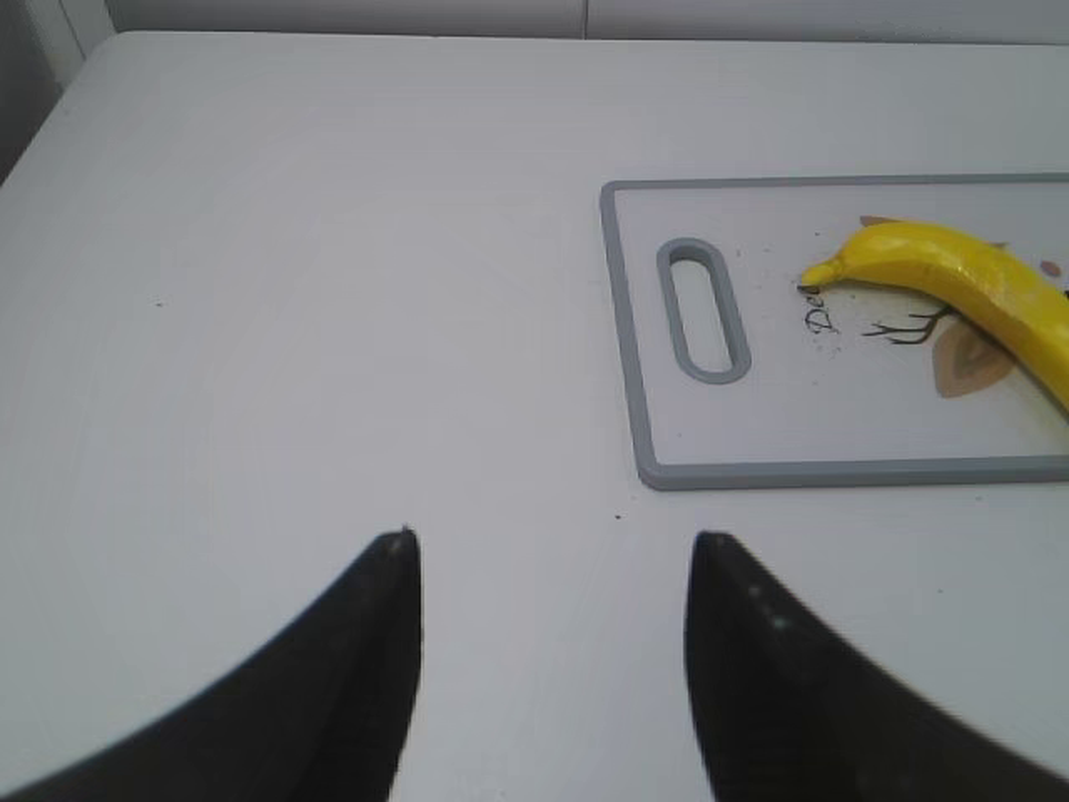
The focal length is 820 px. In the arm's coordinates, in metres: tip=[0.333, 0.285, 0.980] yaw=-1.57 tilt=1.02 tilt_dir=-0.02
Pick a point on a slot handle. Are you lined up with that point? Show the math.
Slot handle: pixel (702, 308)
Where the gripper would land if lowered vertically: below the image
Gap right in the image ~ 0.096 m
Gap up in the image ~ 0.270 m
Image right, in the arm's axes = (cos(yaw), sin(yaw)) = (cos(-1.57), sin(-1.57)) = (0.001, -1.000)
Image up, in the arm's axes = (-sin(yaw), cos(yaw)) = (1.000, 0.001)
Move = gap right * image right + gap up * image up = 0.096 * (0.001, -1.000) + 0.270 * (1.000, 0.001) = (0.270, -0.096) m
Target = tip + move = (0.333, 0.285) + (0.270, -0.096) = (0.603, 0.189) m
Length of the move = sqrt(0.270**2 + (-0.096)**2) = 0.287 m
Lined up (within 0.02 m)? 0.287 >= 0.02, so no
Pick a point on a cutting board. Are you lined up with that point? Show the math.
Cutting board: pixel (643, 385)
Where the gripper would land if lowered vertically: below the image
Gap right in the image ~ 0.059 m
Gap up in the image ~ 0.210 m
Image right, in the arm's axes = (cos(yaw), sin(yaw)) = (cos(-1.57), sin(-1.57)) = (0.001, -1.000)
Image up, in the arm's axes = (-sin(yaw), cos(yaw)) = (1.000, 0.001)
Move = gap right * image right + gap up * image up = 0.059 * (0.001, -1.000) + 0.210 * (1.000, 0.001) = (0.210, -0.059) m
Target = tip + move = (0.333, 0.285) + (0.210, -0.059) = (0.543, 0.226) m
Length of the move = sqrt(0.210**2 + (-0.059)**2) = 0.218 m
Lined up (within 0.02 m)? 0.218 >= 0.02, so no
